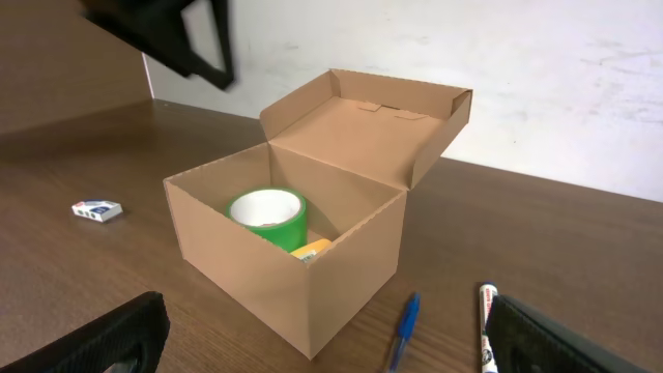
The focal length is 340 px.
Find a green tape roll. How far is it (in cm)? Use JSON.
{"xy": [282, 230], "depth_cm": 34.7}
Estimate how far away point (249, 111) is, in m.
0.82
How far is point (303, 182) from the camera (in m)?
0.40
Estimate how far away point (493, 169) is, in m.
0.58
